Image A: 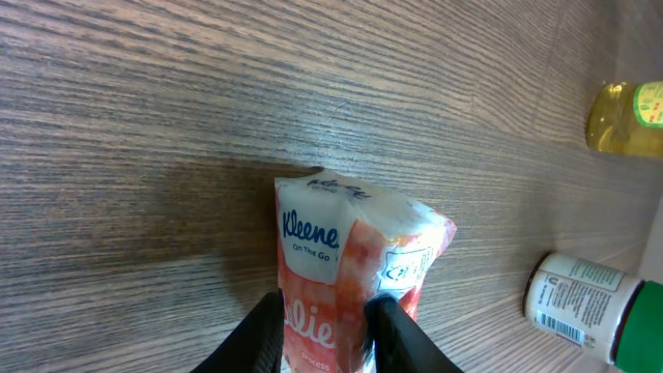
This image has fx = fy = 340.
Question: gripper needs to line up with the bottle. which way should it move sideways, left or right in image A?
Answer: Right

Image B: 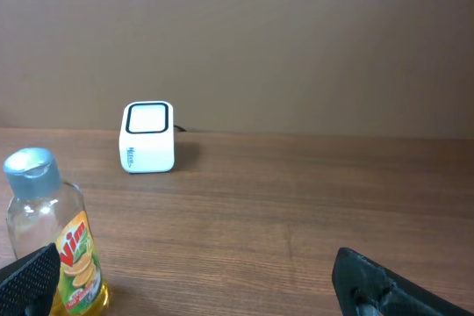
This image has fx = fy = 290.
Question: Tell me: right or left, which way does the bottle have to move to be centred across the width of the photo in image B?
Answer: Right

